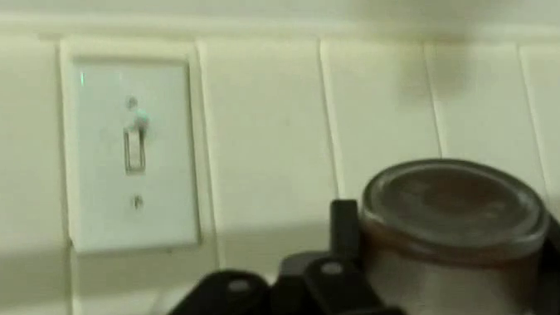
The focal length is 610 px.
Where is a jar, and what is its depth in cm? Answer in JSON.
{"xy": [453, 217], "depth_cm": 14.8}
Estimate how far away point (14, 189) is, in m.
0.35
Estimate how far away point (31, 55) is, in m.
0.37
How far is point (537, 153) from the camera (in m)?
0.48
